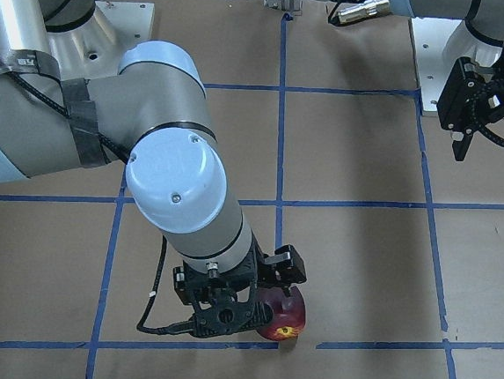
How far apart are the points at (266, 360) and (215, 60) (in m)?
0.58
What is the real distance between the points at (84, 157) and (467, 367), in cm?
56.5
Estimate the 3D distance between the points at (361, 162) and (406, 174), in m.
0.08
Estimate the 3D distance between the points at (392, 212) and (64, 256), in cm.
50.1
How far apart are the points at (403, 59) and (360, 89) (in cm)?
11.8
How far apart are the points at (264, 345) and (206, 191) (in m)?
0.40
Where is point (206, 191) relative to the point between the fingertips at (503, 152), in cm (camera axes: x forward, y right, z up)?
-9.2, -26.8, -4.7
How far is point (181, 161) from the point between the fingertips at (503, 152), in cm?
30.3
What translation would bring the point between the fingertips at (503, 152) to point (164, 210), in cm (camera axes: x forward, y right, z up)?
-9.6, -30.0, -6.2
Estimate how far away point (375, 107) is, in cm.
108.2
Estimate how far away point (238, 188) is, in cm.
98.3
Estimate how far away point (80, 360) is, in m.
0.83
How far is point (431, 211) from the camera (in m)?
0.98
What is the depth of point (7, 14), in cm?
53.2
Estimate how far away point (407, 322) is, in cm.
87.6
